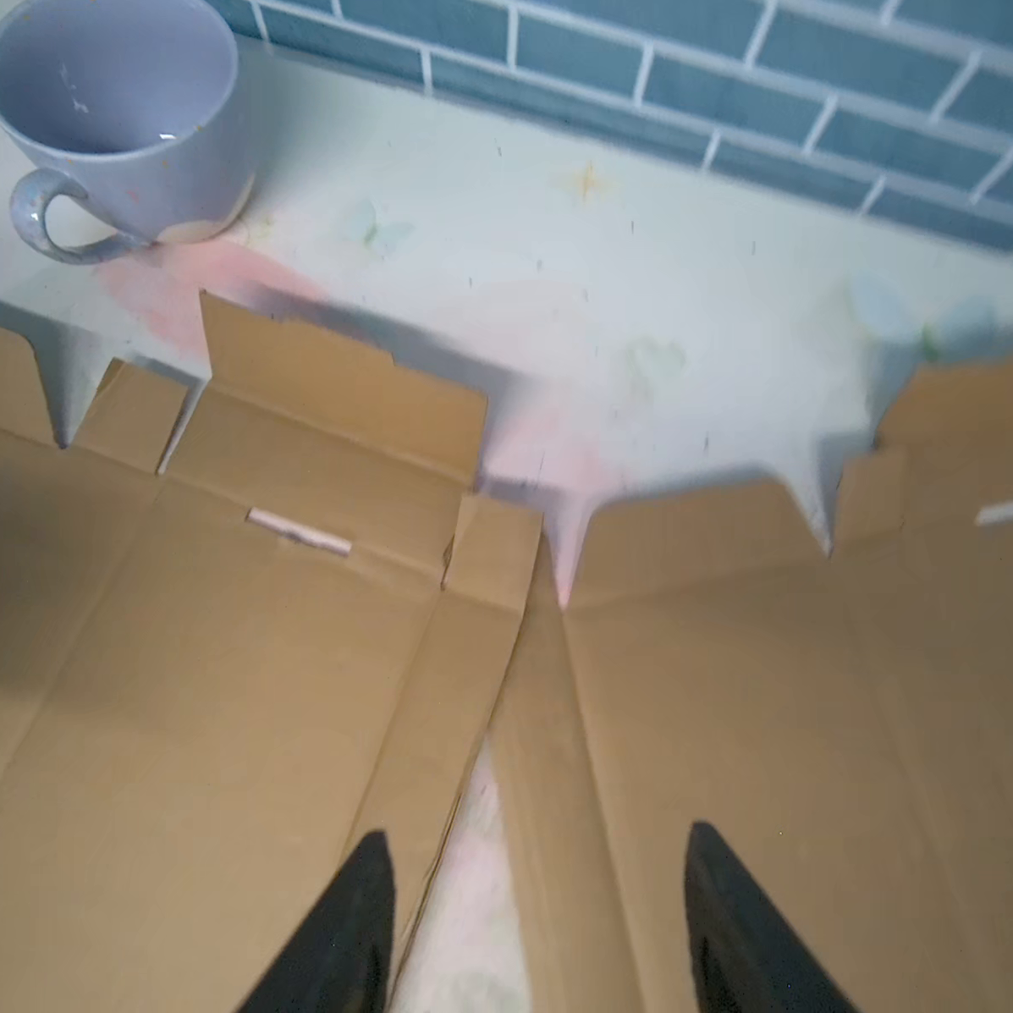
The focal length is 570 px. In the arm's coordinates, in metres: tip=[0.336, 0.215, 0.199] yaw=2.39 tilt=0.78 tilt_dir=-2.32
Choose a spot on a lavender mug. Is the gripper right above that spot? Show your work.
Lavender mug: pixel (114, 90)
Where the gripper would land: (528, 771)
Offset right in the image: about -0.238 m
Offset up in the image: about 0.351 m
Image right, in the arm's axes = (cos(yaw), sin(yaw)) = (cos(2.39), sin(2.39)) = (-0.731, 0.683)
Image up, in the arm's axes = (-sin(yaw), cos(yaw)) = (-0.683, -0.731)
Move = offset right * image right + offset up * image up = -0.238 * (-0.731, 0.683) + 0.351 * (-0.683, -0.731) = (-0.066, -0.419) m
New position = tip + move = (0.336, 0.215) + (-0.066, -0.419) = (0.270, -0.204) m
Length of the move = sqrt((-0.066)^2 + (-0.419)^2) = 0.424 m
Lined up (within 0.02 m)? 0.424 >= 0.02, so no
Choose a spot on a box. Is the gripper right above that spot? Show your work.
Box: pixel (114, 697)
Where the gripper would land: (528, 771)
Offset right in the image: about -0.198 m
Offset up in the image: about 0.033 m
Image right, in the arm's axes = (cos(yaw), sin(yaw)) = (cos(2.39), sin(2.39)) = (-0.731, 0.683)
Image up, in the arm's axes = (-sin(yaw), cos(yaw)) = (-0.683, -0.731)
Move = offset right * image right + offset up * image up = -0.198 * (-0.731, 0.683) + 0.033 * (-0.683, -0.731) = (0.122, -0.159) m
New position = tip + move = (0.336, 0.215) + (0.122, -0.159) = (0.458, 0.056) m
Length of the move = sqrt(0.122^2 + (-0.159)^2) = 0.200 m
Lined up (within 0.02 m)? 0.200 >= 0.02, so no
